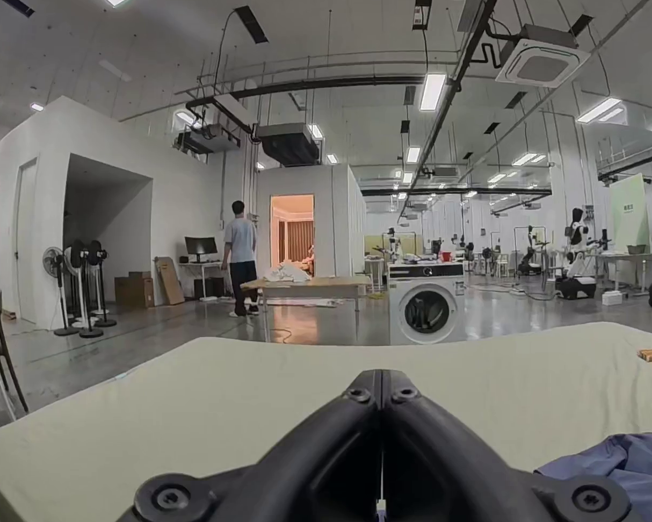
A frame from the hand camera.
### How long would a straight line from the spot at pixel (526,92) to the spot at pixel (380,151) be?
A) 2.47 m
B) 4.92 m
B

### Which would the camera see as farther away: the spot at pixel (201,118) or the spot at pixel (540,361)?
A) the spot at pixel (201,118)
B) the spot at pixel (540,361)
A

### For the spot at pixel (250,373) and the spot at pixel (380,151), which is farther from the camera?
A) the spot at pixel (380,151)
B) the spot at pixel (250,373)
A

### quick check: the spot at pixel (526,92) or the spot at pixel (248,8) closer to cam?
A) the spot at pixel (526,92)
B) the spot at pixel (248,8)
B

### Along the viewing direction, how far away is the spot at pixel (505,183)?
A) 15.06 m
B) 4.39 m
C) 2.37 m
D) 8.13 m
D

### What is the Euclidean distance between the spot at pixel (540,361) and the spot at pixel (201,118)?
A) 12.61 m
B) 6.80 m
C) 3.67 m
B

